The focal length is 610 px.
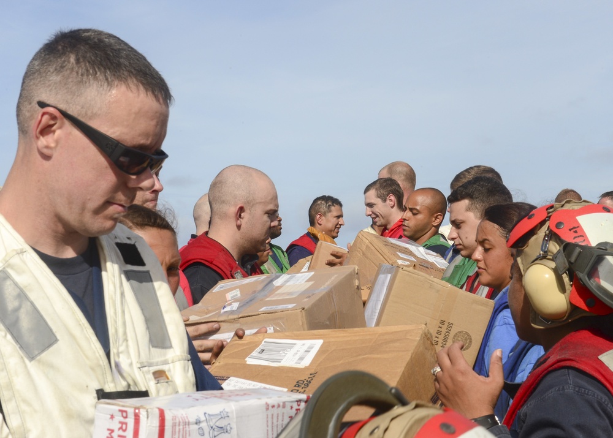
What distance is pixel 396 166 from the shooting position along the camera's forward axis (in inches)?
354

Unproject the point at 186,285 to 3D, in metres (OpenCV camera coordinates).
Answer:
(-0.83, 0.46, 4.19)

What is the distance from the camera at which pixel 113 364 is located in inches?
61.3

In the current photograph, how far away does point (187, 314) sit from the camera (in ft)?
10.8

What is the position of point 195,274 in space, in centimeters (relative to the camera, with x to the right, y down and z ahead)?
(-82, 41, 452)

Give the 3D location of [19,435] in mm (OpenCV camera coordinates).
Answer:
(-632, 477, 1347)

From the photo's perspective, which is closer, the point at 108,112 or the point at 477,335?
the point at 108,112

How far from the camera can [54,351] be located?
1.44 meters

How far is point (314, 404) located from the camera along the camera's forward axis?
996 mm

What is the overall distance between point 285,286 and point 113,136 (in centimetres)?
181

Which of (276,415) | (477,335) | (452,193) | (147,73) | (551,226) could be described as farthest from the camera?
(452,193)

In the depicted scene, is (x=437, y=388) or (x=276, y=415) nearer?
(x=276, y=415)

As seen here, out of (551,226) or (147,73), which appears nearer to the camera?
(147,73)

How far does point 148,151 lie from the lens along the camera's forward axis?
1.68 m

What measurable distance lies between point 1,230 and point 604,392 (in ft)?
5.61

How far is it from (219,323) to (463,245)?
245 cm

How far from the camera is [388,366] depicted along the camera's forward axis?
224 centimetres

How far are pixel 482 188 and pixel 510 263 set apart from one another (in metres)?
1.49

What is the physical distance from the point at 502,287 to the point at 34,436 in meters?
2.85

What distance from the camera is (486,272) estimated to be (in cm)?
355

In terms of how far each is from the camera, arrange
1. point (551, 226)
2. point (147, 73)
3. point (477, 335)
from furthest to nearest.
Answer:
point (477, 335), point (551, 226), point (147, 73)

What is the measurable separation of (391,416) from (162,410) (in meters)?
0.50

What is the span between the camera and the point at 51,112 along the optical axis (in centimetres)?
156
